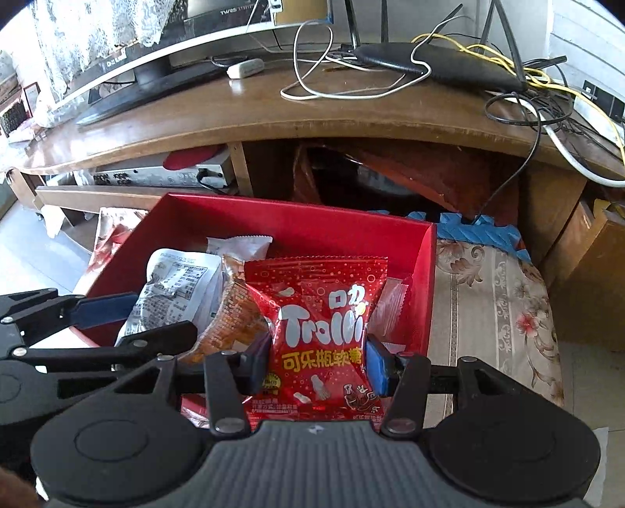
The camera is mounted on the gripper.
Query: Can you measure point <233, 344> to point <131, 54> (mm)? Leave out the unit.
Result: 605
Query: How far does the camera sit from point <212, 409> (mm)? Leave out the unit.
Result: 61
Query: quick check: point <233, 344> or point <279, 389> closer to cam?
Result: point <279, 389>
